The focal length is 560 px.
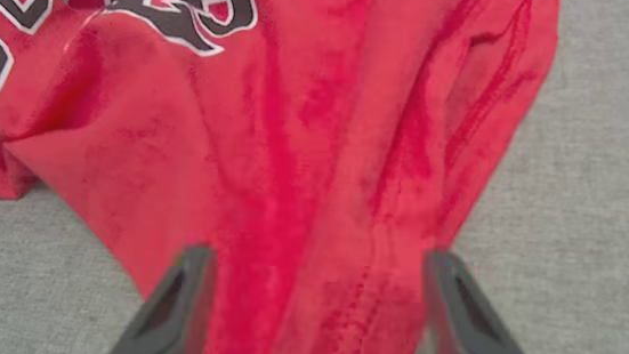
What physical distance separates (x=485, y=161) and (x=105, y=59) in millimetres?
129

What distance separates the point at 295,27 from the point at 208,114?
5.8 centimetres

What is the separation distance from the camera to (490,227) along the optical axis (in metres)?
0.158

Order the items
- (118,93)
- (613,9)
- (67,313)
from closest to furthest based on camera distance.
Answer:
(67,313) < (118,93) < (613,9)

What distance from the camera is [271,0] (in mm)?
227

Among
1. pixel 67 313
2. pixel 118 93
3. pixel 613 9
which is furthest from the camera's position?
pixel 613 9

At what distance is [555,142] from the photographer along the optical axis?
0.573ft

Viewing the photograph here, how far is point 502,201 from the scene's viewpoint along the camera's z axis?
0.163 m

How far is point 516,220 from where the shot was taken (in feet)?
0.516

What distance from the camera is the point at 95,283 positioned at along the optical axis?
17.0cm

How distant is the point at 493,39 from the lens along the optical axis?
203 millimetres

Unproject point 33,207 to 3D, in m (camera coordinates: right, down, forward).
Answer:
(-0.098, 0.011, 0.195)

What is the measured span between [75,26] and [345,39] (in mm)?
108

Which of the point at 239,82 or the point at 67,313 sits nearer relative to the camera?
the point at 67,313

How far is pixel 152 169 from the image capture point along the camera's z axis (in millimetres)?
177

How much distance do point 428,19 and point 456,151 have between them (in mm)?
46

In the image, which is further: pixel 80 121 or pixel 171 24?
pixel 171 24

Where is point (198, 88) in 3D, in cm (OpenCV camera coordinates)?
(-3.9, -2.9, 18.9)

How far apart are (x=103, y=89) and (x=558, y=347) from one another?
161 mm

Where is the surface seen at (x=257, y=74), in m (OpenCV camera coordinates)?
(-0.020, -0.036, 0.205)

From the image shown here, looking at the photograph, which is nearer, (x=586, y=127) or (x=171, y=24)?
(x=586, y=127)

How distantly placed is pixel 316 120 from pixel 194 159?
0.043 m

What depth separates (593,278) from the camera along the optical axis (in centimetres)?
14.2
